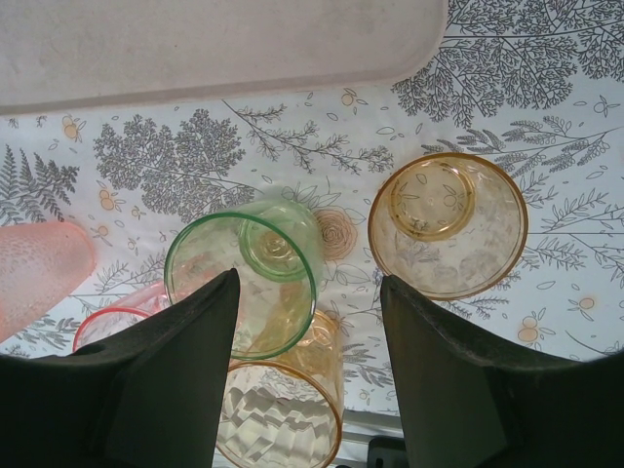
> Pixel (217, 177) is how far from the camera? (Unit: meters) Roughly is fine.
0.28 meters.
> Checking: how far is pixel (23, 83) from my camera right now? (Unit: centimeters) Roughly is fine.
28 centimeters.
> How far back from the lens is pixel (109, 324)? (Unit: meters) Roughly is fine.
0.22 meters.
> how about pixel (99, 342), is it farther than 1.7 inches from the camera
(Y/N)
Y.
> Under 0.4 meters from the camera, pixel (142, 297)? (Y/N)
Y.
